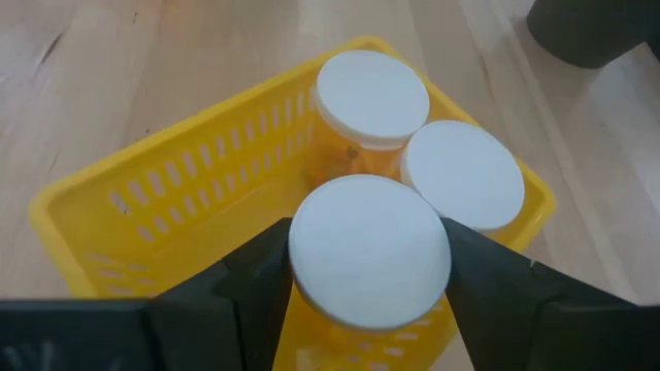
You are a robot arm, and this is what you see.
Input: Planning a pinch grasp on the white cap at (372, 96): how wide is it?
Output: 0.044 meters.
Input: Find the distance between the white cap at (372, 96) and the basket at (138, 221).
Output: 0.103 meters.
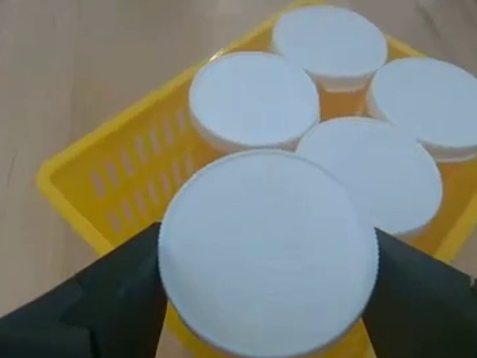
Input: Find the distance between the white cap at (268, 247) and the basket at (109, 182).
Output: 0.087 meters.
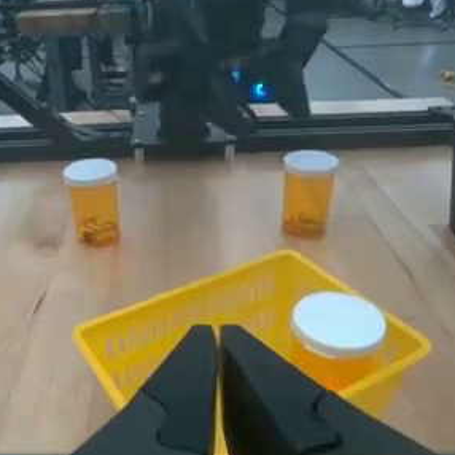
Input: Find the distance between the basket at (248, 295) and the white cap at (338, 322).
Output: 0.078 meters.
